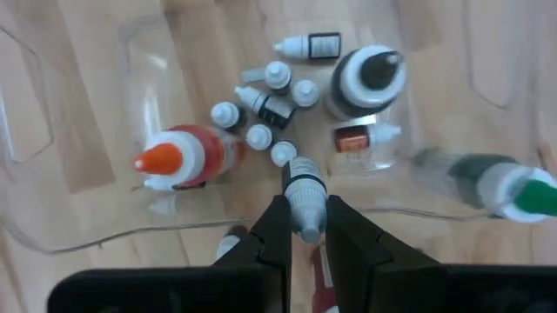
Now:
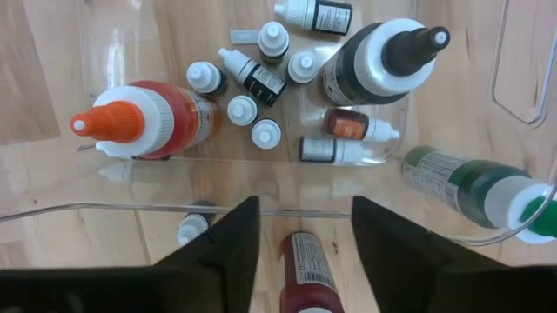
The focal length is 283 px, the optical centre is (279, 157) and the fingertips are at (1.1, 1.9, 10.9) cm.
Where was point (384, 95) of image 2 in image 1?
[372, 106]
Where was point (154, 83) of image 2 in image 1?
[186, 126]
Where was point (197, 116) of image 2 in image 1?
[223, 148]
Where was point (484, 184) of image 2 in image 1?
[475, 173]
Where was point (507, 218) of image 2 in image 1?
[497, 200]
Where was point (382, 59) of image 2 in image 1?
[360, 80]
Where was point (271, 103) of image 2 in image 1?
[283, 126]
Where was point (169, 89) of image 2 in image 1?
[198, 129]
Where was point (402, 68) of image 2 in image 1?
[376, 84]
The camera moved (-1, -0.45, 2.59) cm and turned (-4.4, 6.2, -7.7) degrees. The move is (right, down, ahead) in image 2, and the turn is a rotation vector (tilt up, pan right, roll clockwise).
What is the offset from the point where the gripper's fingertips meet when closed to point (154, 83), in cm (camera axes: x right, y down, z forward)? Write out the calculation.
In image 1: (186, 126)
Lens distortion: small
Without the rotation = (186, 126) rotated by (4.4, -6.2, 7.7) degrees = (156, 87)
Parallax in y = 87 - 83 = 4 px, too small to triangulate
Depth: about 12.5 cm
Right of the camera = (x - centre x) * depth / focal length = (154 - 279) * 12.5 / 283 = -5.5 cm
Down from the camera = (y - centre y) * depth / focal length = (83 - 157) * 12.5 / 283 = -3.3 cm
From the fingertips = (right, down, depth) - fingertips = (-5.5, -3.3, 12.5) - (1.1, 1.9, 10.9) = (-6.6, -5.2, 1.6) cm
If I closed now, would that point be between the fingertips? no
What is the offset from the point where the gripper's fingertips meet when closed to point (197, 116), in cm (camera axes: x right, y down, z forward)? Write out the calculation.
In image 1: (223, 148)
Lens distortion: small
Without the rotation = (223, 148) rotated by (4.4, -6.2, 7.7) degrees = (193, 116)
Parallax in x = 193 - 197 = -4 px, too small to triangulate
Depth: about 14.2 cm
Right of the camera = (x - centre x) * depth / focal length = (197 - 279) * 14.2 / 283 = -4.1 cm
Down from the camera = (y - centre y) * depth / focal length = (116 - 157) * 14.2 / 283 = -2.1 cm
From the fingertips = (right, down, depth) - fingertips = (-4.1, -2.1, 14.2) - (1.1, 1.9, 10.9) = (-5.2, -4.0, 3.3) cm
If I closed now, would that point be between the fingertips? no
